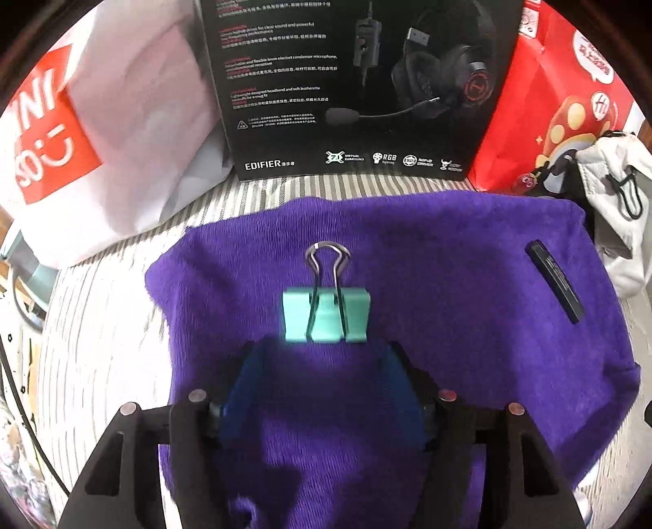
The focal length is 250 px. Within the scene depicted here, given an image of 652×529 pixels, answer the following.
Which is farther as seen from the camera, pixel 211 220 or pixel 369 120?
pixel 211 220

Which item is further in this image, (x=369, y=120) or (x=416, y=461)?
(x=369, y=120)

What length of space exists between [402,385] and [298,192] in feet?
0.51

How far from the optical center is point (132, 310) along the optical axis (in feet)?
0.46

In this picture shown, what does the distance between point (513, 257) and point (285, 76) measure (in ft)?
0.68

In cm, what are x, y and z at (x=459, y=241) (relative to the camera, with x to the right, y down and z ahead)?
(9.5, -2.8, 15.3)

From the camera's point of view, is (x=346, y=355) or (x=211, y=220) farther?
(x=211, y=220)

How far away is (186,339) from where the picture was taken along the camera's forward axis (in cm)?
9.9

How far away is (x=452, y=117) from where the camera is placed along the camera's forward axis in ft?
0.46

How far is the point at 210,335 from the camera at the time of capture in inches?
4.24

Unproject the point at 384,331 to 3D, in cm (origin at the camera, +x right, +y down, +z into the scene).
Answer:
(3.3, 2.7, 12.9)

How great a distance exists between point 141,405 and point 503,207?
0.915 ft

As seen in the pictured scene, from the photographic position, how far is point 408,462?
96 millimetres

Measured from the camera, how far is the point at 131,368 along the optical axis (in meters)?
0.12

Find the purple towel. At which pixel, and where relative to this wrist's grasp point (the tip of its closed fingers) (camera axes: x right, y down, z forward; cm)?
(448, 252), offset (8.4, -5.4, 2.0)

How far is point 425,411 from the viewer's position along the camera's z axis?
68 millimetres

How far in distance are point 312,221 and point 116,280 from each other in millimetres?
165

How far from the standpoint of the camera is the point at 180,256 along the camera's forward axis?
11.4 cm
